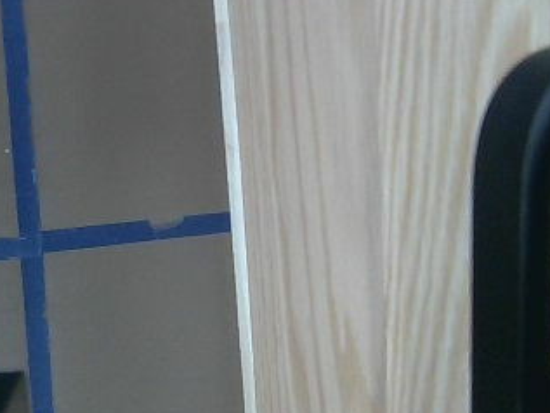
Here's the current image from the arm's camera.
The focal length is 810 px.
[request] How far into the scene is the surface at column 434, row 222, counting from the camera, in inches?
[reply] Somewhere near 9 inches.
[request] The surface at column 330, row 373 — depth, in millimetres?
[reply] It's about 319 millimetres away.
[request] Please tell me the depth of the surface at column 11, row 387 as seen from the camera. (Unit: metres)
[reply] About 0.13 metres from the camera.
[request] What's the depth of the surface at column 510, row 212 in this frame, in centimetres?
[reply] 13 centimetres, roughly.
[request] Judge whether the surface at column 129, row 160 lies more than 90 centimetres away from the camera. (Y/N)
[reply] N
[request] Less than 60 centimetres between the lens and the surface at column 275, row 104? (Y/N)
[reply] Y
